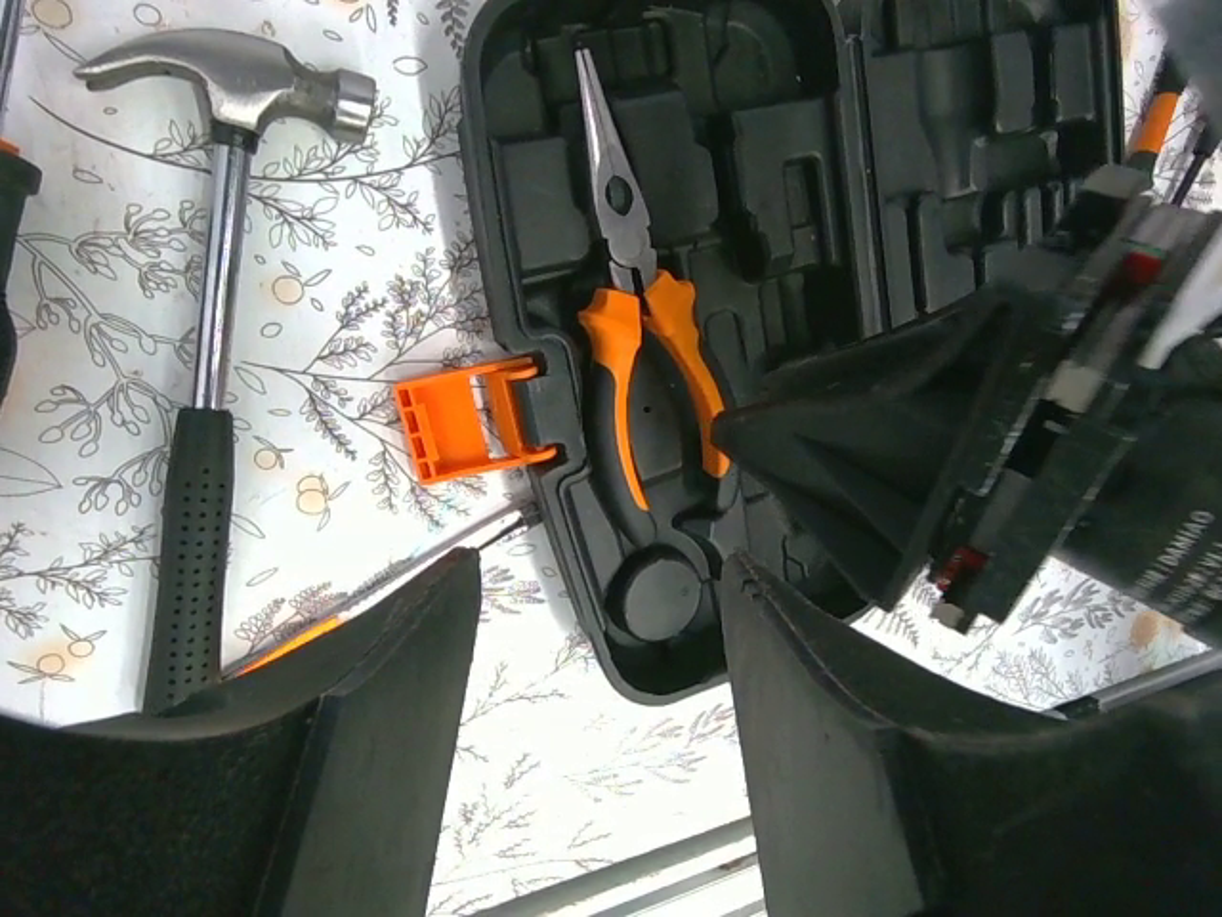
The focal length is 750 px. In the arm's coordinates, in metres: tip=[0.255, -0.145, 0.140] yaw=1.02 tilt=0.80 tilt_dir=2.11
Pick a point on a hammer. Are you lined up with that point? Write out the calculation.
Hammer: pixel (252, 85)
Spot straight below the gripper: (451, 463)
Gap right in the image ≈ -0.054 m
Gap up in the image ≈ 0.112 m
Image right, in the arm's axes = (cos(yaw), sin(yaw)) = (cos(1.02), sin(1.02)) = (0.523, 0.852)
Image up, in the arm's axes = (-sin(yaw), cos(yaw)) = (-0.852, 0.523)
Move = gap right * image right + gap up * image up = -0.054 * (0.523, 0.852) + 0.112 * (-0.852, 0.523) = (-0.124, 0.013) m
Target = tip + move = (0.255, -0.145) + (-0.124, 0.013) = (0.131, -0.132) m
Length of the move = sqrt((-0.124)^2 + 0.013^2) = 0.125 m
Lined up (within 0.02 m)? 0.125 >= 0.02, so no
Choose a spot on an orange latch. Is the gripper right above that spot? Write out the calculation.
Orange latch: pixel (443, 421)
Spot straight below the gripper: (451, 463)
Gap right in the image ≈ -0.002 m
Gap up in the image ≈ 0.014 m
Image right, in the arm's axes = (cos(yaw), sin(yaw)) = (cos(1.02), sin(1.02)) = (0.523, 0.852)
Image up, in the arm's axes = (-sin(yaw), cos(yaw)) = (-0.852, 0.523)
Move = gap right * image right + gap up * image up = -0.002 * (0.523, 0.852) + 0.014 * (-0.852, 0.523) = (-0.013, 0.006) m
Target = tip + move = (0.255, -0.145) + (-0.013, 0.006) = (0.242, -0.139) m
Length of the move = sqrt((-0.013)^2 + 0.006^2) = 0.014 m
Lined up (within 0.02 m)? 0.014 < 0.02, so yes
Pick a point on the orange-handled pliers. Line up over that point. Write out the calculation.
Orange-handled pliers: pixel (646, 297)
Spot straight below the gripper: (451, 463)
Gap right in the image ≈ 0.061 m
Gap up in the image ≈ 0.056 m
Image right, in the arm's axes = (cos(yaw), sin(yaw)) = (cos(1.02), sin(1.02)) = (0.523, 0.852)
Image up, in the arm's axes = (-sin(yaw), cos(yaw)) = (-0.852, 0.523)
Move = gap right * image right + gap up * image up = 0.061 * (0.523, 0.852) + 0.056 * (-0.852, 0.523) = (-0.016, 0.081) m
Target = tip + move = (0.255, -0.145) + (-0.016, 0.081) = (0.239, -0.064) m
Length of the move = sqrt((-0.016)^2 + 0.081^2) = 0.083 m
Already lined up (within 0.02 m)? 0.083 >= 0.02, so no
